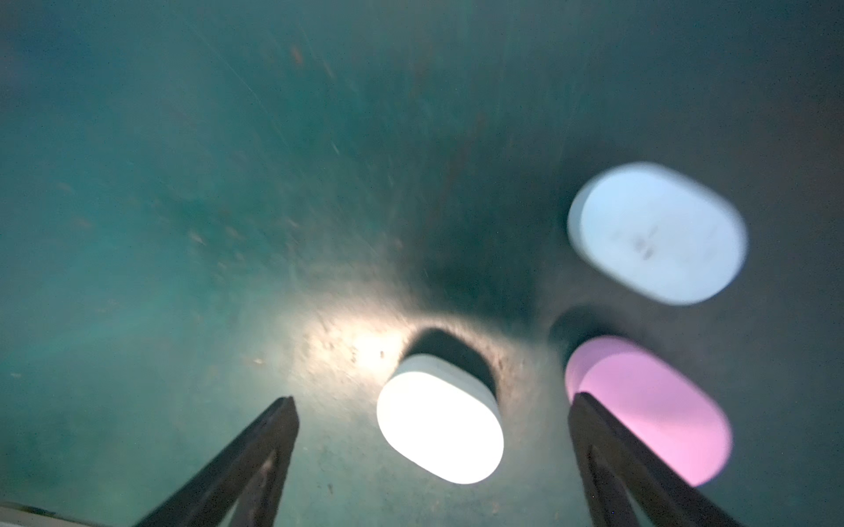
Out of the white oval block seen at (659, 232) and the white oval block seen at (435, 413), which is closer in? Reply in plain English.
The white oval block seen at (659, 232) is nearer the lens.
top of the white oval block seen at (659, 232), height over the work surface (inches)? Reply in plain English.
Its top is 1.1 inches up.
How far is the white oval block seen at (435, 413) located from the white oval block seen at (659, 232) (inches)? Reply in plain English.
Around 4.5 inches.
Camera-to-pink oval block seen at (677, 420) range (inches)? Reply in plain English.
4.6 inches, roughly.
